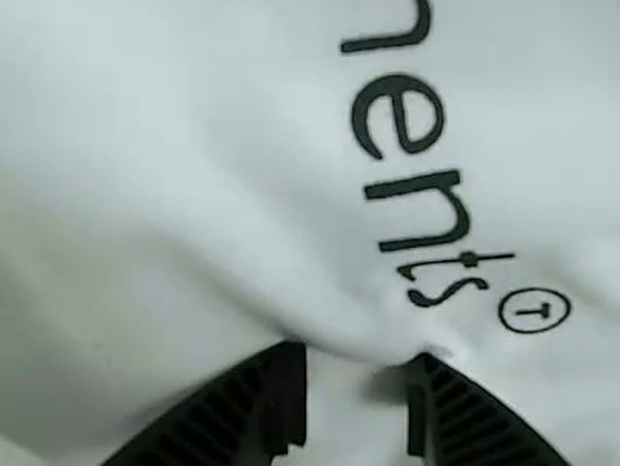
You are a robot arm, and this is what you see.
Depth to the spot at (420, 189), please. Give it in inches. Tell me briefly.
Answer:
Roughly 4.4 in.
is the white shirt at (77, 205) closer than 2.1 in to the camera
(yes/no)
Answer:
No
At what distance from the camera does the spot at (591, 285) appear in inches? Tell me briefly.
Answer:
The camera is 4.7 in from the spot at (591, 285).
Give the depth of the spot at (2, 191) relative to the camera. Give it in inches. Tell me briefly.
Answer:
Somewhere near 4.1 in.
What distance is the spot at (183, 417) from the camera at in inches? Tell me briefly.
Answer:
Roughly 4.2 in.
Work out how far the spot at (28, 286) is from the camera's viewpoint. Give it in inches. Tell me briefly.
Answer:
Its depth is about 4.4 in.
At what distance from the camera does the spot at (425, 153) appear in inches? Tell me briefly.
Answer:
That's 4.2 in.
